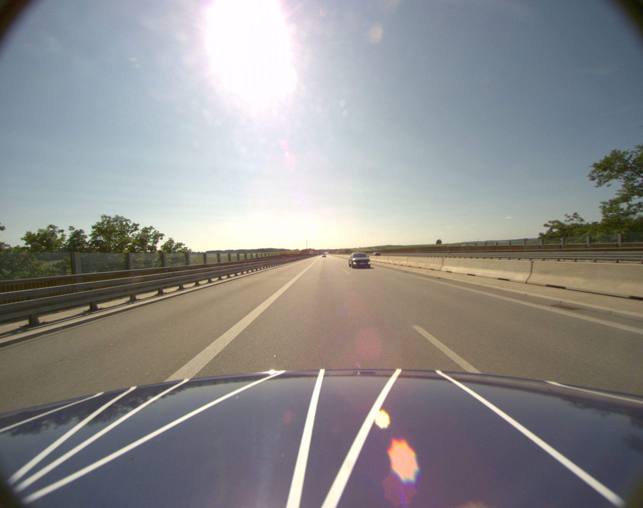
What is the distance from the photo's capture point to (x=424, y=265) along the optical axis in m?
16.7

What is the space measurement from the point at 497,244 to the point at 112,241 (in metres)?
38.9

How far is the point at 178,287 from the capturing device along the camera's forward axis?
10520mm

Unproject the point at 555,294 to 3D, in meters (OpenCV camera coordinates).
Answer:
(6.99, 1.14, 6.80)

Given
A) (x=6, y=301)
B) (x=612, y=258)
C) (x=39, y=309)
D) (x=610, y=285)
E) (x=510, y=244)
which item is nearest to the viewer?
(x=6, y=301)

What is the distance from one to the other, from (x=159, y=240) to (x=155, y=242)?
0.38 metres

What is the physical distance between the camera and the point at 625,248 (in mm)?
16534

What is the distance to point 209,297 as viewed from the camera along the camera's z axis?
31.0 feet

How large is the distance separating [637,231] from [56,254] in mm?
49344

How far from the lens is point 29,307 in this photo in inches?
235

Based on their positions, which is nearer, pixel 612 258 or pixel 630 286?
pixel 630 286

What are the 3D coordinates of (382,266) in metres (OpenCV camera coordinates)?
(6.36, 1.02, 23.91)

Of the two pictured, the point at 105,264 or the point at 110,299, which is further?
the point at 105,264

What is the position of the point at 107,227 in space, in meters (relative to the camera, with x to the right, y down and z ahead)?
(-15.22, -2.08, 15.93)

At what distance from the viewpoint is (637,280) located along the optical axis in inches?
211

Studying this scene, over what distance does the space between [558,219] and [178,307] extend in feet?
169

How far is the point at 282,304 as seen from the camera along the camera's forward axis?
7.54 meters

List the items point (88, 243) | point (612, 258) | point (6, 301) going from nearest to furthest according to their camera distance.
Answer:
point (6, 301) → point (88, 243) → point (612, 258)

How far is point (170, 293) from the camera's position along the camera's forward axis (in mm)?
10100

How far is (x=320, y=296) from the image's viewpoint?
8814 millimetres

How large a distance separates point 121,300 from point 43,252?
32.0ft

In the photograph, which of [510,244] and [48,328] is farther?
[510,244]

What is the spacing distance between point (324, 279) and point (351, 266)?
1213cm
